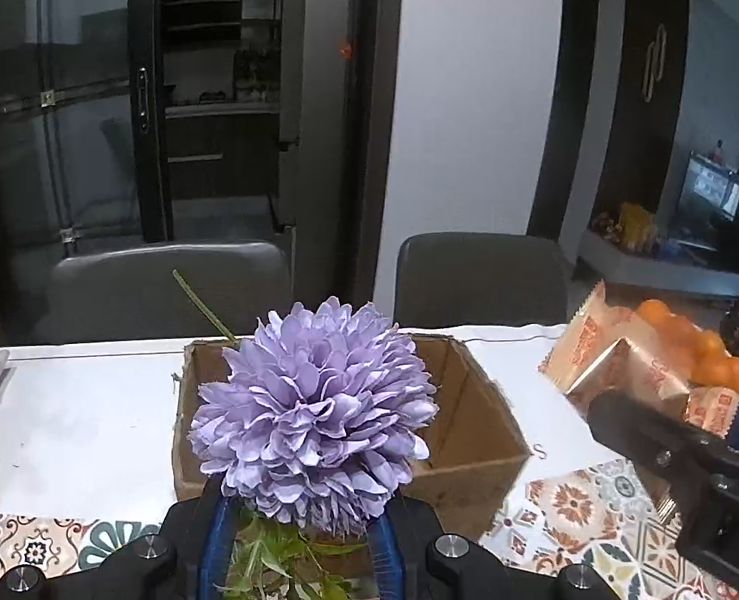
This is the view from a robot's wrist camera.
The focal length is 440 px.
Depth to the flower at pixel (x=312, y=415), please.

~0.3 ft

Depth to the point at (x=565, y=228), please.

~9.4 ft

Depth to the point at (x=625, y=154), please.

~7.9 ft

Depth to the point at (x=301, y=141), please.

~4.9 ft

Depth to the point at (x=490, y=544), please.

~1.2 ft

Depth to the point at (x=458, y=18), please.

~3.8 ft

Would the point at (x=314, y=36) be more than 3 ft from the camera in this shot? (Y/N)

Y

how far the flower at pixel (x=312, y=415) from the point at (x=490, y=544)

~1.2 ft

